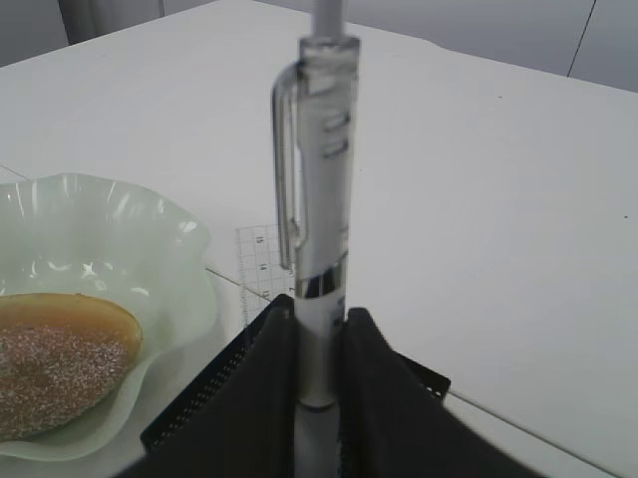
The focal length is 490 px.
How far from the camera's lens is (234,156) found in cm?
49.0

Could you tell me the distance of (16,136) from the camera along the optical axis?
505 millimetres

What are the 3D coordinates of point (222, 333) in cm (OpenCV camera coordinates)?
(-6.3, 7.3, 31.5)

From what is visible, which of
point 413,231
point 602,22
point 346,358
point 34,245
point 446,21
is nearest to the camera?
point 346,358

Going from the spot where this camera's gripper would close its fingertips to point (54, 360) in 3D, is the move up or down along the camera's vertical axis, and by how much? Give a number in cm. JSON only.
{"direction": "down", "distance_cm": 4.1}

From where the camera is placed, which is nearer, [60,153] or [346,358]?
[346,358]

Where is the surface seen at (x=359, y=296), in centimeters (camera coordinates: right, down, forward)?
(2.7, 5.4, 34.6)

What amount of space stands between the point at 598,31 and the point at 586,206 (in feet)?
1.350

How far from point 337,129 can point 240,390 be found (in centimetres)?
4.8

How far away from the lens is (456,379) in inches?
11.56

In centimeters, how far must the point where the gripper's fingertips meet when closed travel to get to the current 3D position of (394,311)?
22.4

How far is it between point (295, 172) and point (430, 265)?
11.73 inches

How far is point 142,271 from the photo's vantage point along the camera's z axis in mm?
337

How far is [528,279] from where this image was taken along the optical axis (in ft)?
1.200

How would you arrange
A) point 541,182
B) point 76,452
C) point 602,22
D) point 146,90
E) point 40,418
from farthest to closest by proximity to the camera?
point 602,22 > point 146,90 > point 541,182 > point 40,418 > point 76,452

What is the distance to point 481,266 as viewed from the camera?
1.231 ft

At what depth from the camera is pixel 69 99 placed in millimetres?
581

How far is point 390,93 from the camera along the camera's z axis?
0.630m

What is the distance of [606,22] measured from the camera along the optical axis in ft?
2.306

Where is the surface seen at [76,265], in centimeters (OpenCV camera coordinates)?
(-17.3, 3.2, 34.9)

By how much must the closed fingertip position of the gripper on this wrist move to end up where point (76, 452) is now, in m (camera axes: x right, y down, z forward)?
(-0.097, 0.068, 0.077)

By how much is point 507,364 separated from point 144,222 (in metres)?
0.257

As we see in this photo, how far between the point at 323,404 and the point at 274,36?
76.2 cm

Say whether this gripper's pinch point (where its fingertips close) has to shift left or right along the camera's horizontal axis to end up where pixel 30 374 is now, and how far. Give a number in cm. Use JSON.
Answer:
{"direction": "left", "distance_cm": 13.3}

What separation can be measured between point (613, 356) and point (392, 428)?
305 millimetres

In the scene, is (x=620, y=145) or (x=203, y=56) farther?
(x=203, y=56)

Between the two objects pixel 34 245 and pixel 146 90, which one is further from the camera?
pixel 146 90
